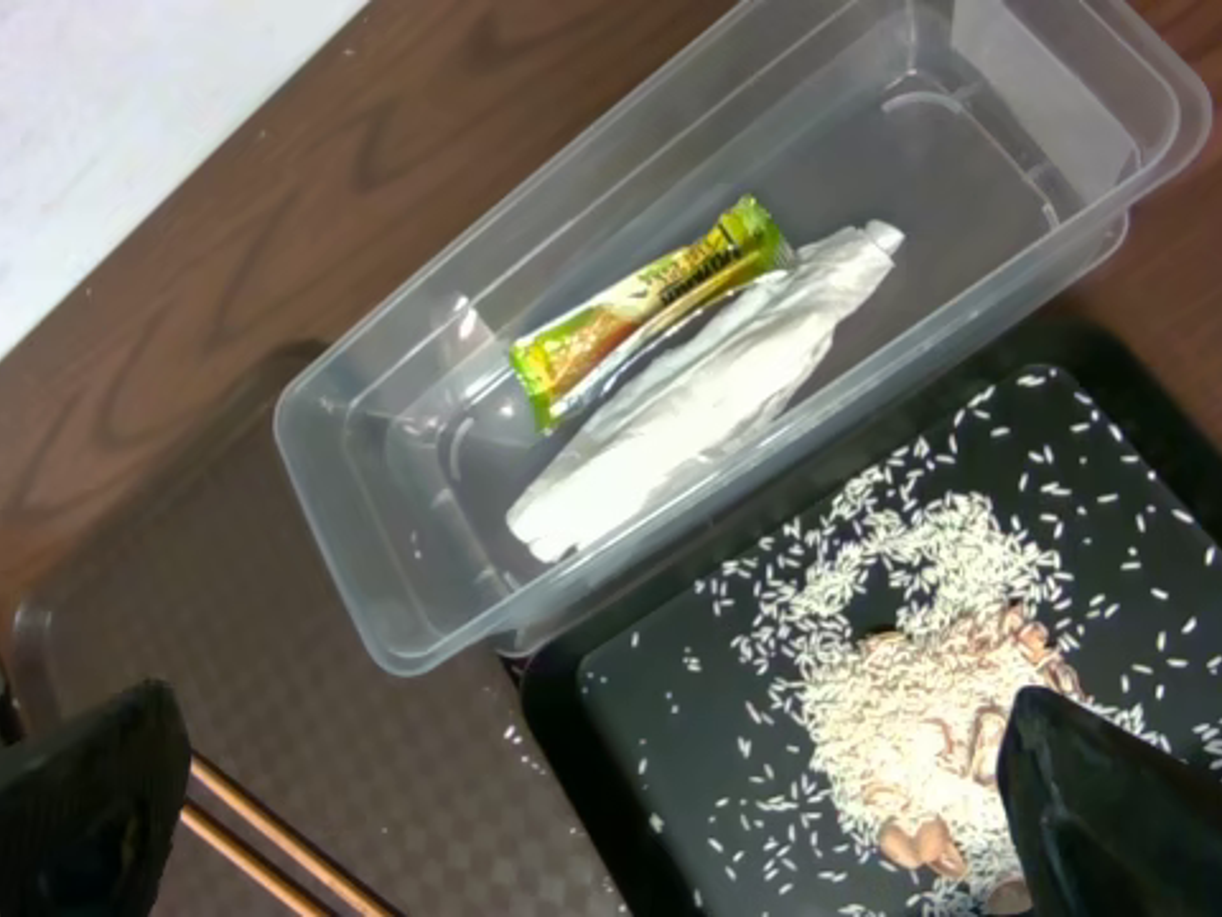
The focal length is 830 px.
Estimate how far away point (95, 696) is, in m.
0.498
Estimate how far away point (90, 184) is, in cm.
48.3
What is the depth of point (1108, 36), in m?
0.232
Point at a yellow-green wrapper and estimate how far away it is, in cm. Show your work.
Location: (739, 250)
Edges: (525, 391), (769, 215)
Apparent span = √((769 − 525)² + (391 − 215)²) = 301 px
Actual span ≈ 13.2 cm
Depth = focal length × actual span ÷ apparent span = 830 × 13.2 ÷ 301 = 36.4 cm
